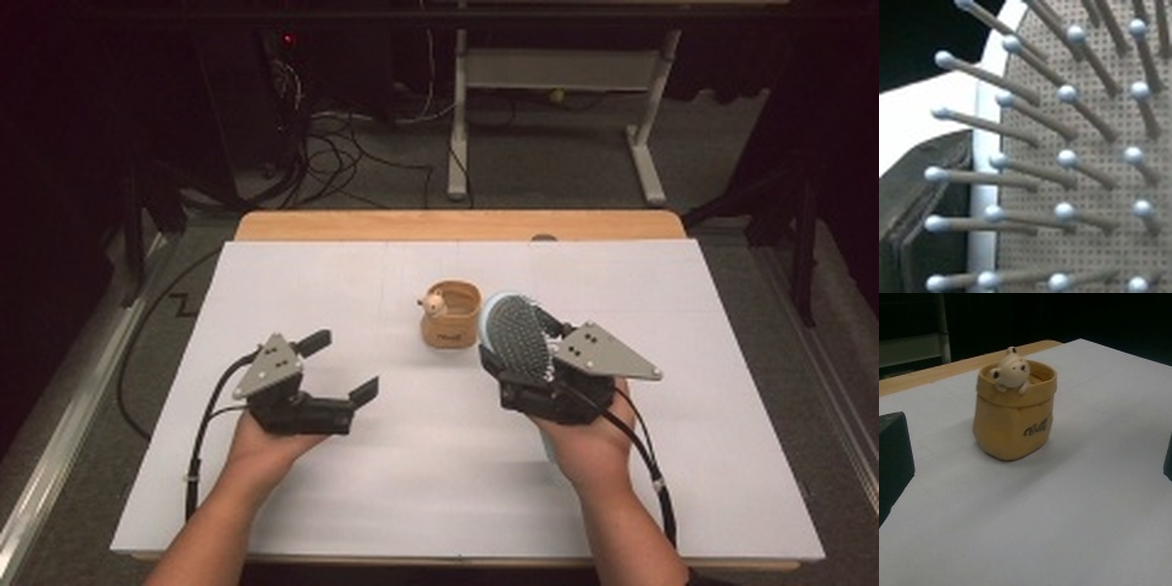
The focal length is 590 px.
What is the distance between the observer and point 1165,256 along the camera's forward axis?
0.257ft

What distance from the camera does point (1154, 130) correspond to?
0.258 feet

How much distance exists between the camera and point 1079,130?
84 mm

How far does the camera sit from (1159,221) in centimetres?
7.9

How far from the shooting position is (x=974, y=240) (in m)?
0.086

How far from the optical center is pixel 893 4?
1214 millimetres

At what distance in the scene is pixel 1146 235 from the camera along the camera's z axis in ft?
0.261

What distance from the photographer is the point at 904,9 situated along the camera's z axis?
48.39 inches
